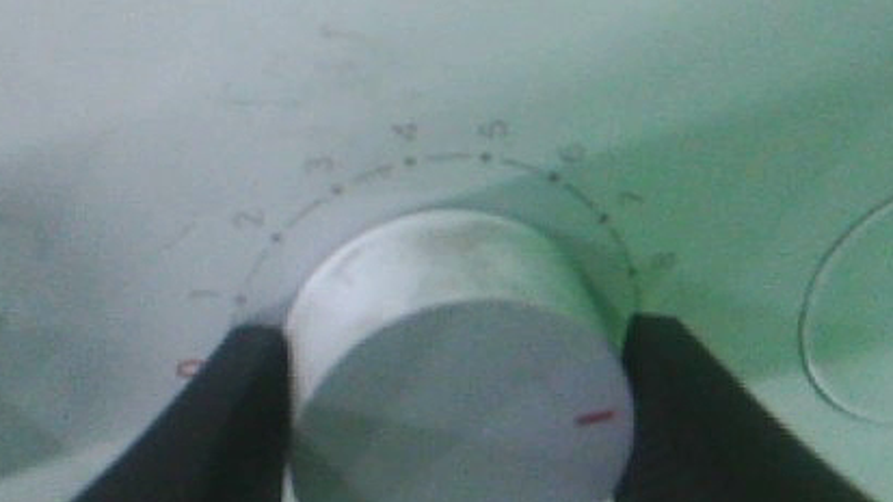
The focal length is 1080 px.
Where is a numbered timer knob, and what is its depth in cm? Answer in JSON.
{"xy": [465, 397], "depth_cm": 10.3}
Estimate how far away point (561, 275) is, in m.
0.110
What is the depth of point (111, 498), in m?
0.081
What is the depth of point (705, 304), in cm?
12.4
